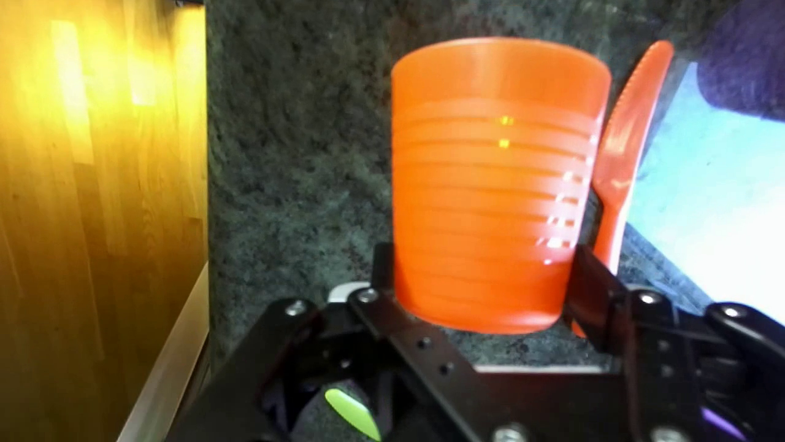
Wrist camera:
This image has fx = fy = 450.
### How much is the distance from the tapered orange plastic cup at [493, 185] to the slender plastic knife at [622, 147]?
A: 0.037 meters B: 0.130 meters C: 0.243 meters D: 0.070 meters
B

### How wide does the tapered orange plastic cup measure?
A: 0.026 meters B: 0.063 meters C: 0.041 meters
B

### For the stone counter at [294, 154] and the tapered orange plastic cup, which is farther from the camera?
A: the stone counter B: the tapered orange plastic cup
A

